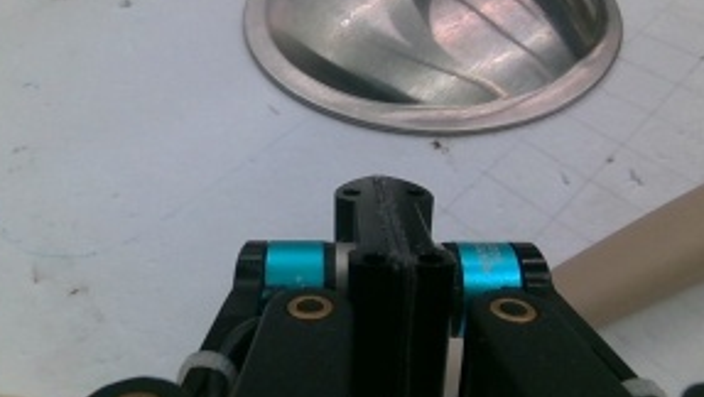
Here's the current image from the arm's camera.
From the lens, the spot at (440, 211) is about 15.7 cm away.
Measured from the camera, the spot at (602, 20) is 21.1 cm away.
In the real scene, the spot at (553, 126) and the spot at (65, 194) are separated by 16.0 cm, point to point.
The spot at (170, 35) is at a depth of 21.6 cm.
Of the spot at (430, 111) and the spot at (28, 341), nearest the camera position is the spot at (28, 341).
